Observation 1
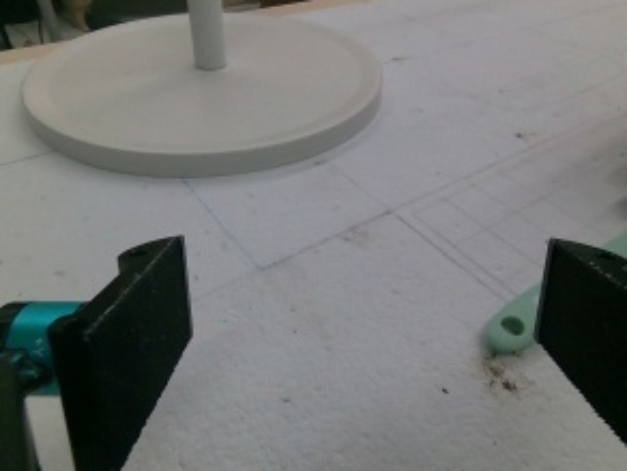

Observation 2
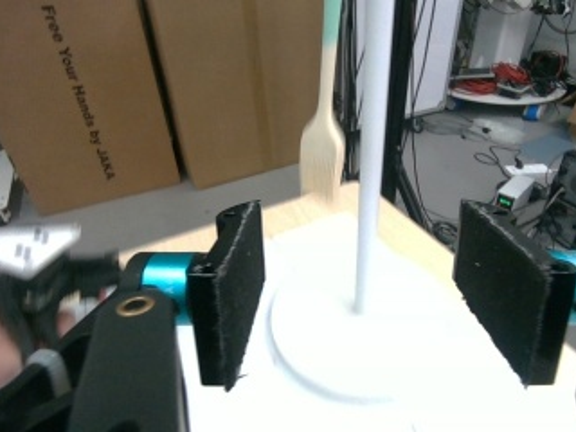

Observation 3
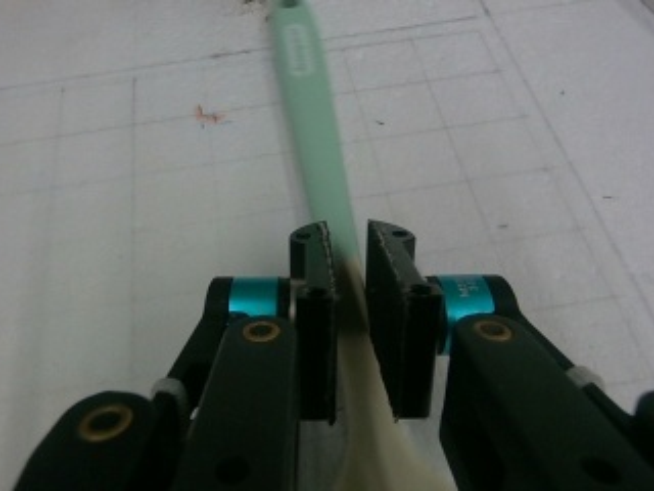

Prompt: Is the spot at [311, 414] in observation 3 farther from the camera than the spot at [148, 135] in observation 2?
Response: no

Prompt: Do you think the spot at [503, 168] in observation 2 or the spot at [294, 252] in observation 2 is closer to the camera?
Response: spot at [294, 252] in observation 2

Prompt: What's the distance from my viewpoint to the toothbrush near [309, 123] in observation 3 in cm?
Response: 13.6

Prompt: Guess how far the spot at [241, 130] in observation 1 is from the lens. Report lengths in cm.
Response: 23.5

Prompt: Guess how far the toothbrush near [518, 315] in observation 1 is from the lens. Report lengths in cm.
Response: 15.5

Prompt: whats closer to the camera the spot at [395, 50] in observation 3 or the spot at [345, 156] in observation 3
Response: spot at [345, 156] in observation 3

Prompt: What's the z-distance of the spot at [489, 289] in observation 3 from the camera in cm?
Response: 7.8

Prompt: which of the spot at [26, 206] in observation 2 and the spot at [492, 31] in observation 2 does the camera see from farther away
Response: spot at [492, 31] in observation 2

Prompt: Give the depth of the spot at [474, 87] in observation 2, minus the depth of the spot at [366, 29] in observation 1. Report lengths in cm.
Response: 221.0

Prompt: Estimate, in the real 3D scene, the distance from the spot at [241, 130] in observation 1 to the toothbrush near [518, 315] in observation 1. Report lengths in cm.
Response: 15.4

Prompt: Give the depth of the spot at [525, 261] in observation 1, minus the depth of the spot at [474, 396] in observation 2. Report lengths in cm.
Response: -17.7

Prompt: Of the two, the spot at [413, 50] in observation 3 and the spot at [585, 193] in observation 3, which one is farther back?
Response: spot at [413, 50] in observation 3

